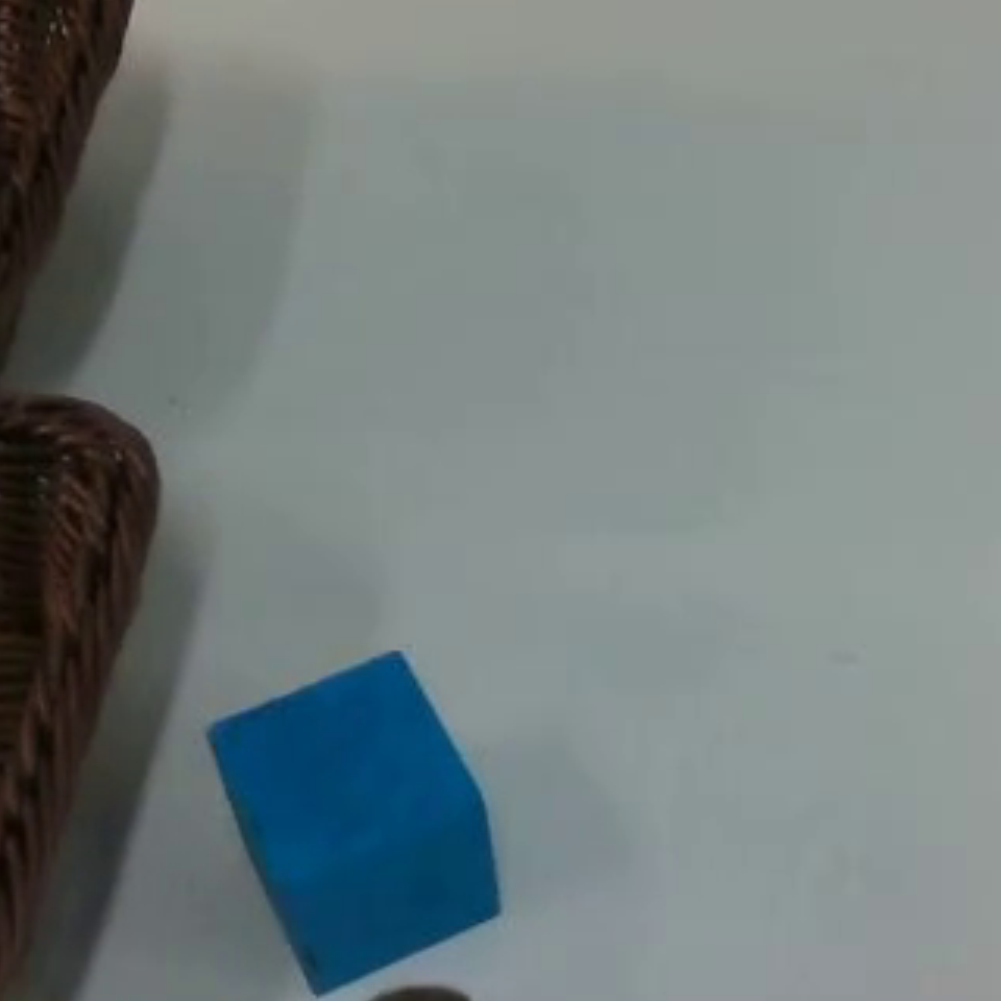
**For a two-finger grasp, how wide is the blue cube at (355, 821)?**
about 0.051 metres

